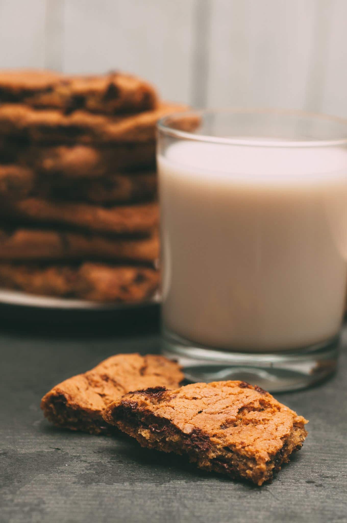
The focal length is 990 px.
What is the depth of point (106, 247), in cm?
47.1
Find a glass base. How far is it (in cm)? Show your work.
Position in the image: (255, 363)
Edge pixels: (161, 351), (335, 368)
Size in pixels = √((335 - 161)² + (368 - 351)²) = 175 px
Physical size ≈ 7.3 cm
Depth = focal length · physical size / size in pixels = 990 · 7.3 / 175 = 41.3 cm
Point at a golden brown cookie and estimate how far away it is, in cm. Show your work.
Position in the image: (213, 427)
Edge pixels: (106, 408), (302, 441)
Size in pixels = √((302 - 106)² + (441 - 408)²) = 199 px
Physical size ≈ 7.1 cm
Depth = focal length · physical size / size in pixels = 990 · 7.1 / 199 = 35.3 cm
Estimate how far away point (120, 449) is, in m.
0.36
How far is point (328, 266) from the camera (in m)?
0.41
